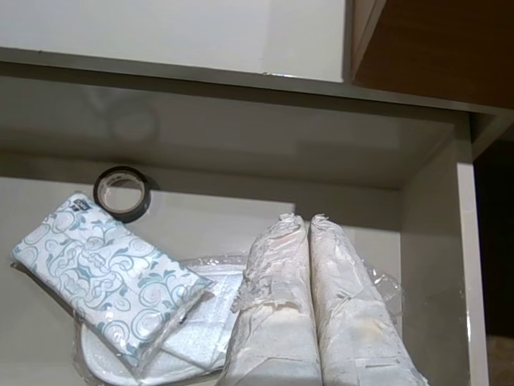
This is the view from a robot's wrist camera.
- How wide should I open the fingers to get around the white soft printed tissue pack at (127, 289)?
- I'd estimate 3.7 inches.
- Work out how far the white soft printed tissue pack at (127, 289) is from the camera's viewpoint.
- About 17.1 inches.
